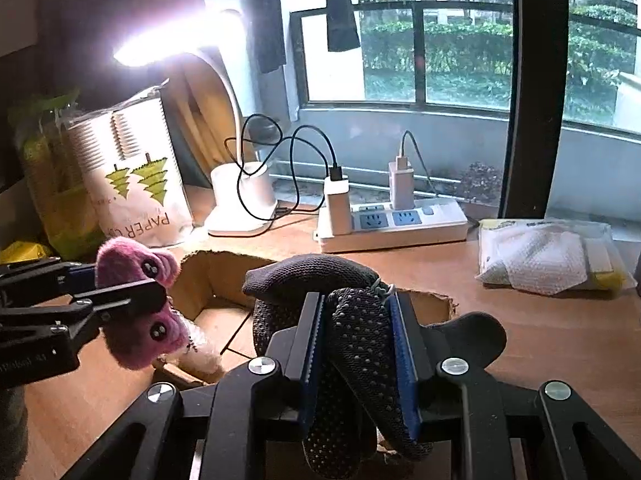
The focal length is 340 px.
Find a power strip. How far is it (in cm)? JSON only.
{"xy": [436, 221], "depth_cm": 42.1}
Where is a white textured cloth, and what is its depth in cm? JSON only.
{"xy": [543, 258], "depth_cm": 32.2}
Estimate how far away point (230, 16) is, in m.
0.278
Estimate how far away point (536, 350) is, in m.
0.263
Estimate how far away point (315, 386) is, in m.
0.087
